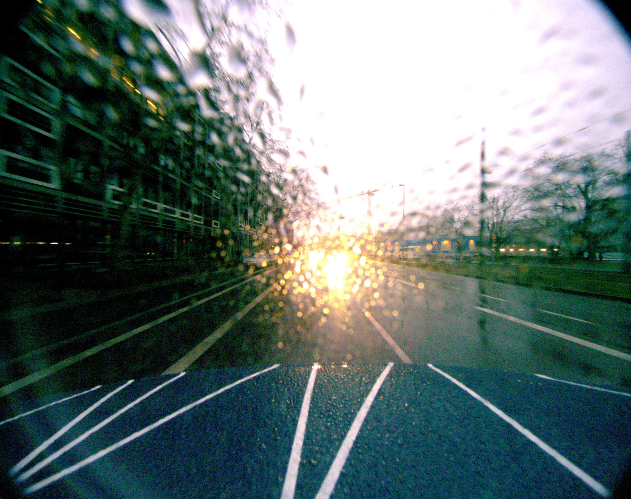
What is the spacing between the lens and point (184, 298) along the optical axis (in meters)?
8.01

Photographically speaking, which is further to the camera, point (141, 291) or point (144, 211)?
point (144, 211)

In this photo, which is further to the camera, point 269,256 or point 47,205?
point 269,256

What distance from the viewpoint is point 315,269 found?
68.1 feet

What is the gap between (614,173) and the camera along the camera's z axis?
99.9ft

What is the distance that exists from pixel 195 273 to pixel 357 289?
10.2 meters

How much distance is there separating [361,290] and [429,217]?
46.1ft

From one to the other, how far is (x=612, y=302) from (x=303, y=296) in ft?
31.8

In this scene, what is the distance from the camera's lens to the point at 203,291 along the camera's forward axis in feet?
30.8

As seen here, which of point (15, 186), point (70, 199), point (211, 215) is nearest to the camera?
point (15, 186)

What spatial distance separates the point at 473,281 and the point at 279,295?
35.5 feet

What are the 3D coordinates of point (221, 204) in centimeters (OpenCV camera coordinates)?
(-1340, -660, 3105)

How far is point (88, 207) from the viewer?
1288 centimetres

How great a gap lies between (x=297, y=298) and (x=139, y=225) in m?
15.6

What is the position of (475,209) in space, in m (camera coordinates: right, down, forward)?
(33.51, -8.94, 46.92)

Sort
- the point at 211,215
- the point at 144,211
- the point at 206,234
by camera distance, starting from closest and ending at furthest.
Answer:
the point at 144,211 → the point at 206,234 → the point at 211,215

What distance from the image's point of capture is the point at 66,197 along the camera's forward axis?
11.7 metres

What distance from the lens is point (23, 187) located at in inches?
393

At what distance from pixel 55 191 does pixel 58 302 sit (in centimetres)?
972

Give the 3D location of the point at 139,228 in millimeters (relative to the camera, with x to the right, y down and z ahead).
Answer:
(-13301, -1762, 16645)

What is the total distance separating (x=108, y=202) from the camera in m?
14.1

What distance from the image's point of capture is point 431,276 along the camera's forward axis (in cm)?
1993

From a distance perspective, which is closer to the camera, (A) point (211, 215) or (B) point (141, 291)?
(B) point (141, 291)
